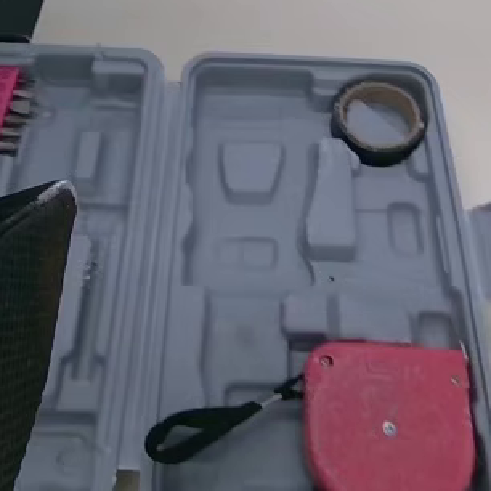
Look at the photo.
**Question:** Tell me if the tape roll is wider than 7 centimeters. Reply YES or NO.
**Answer:** NO

